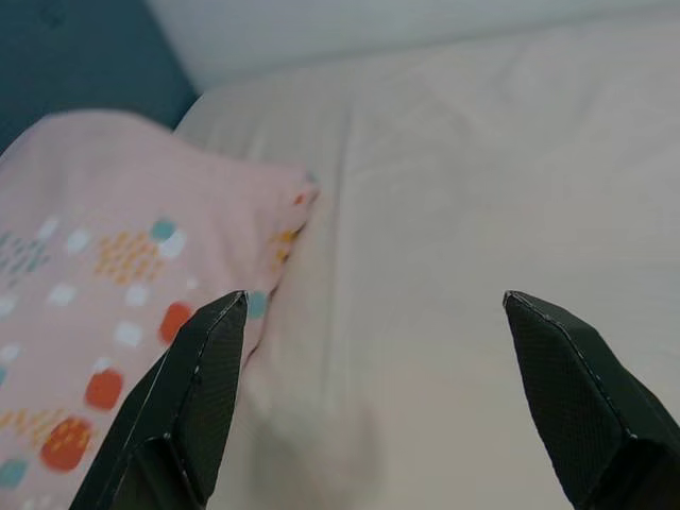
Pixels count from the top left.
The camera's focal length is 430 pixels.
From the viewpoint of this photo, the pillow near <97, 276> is 37.1 cm away.
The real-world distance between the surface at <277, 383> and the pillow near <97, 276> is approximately 19.6 cm.
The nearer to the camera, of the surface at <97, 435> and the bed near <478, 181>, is the surface at <97, 435>.
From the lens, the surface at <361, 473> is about 36.3 cm away.
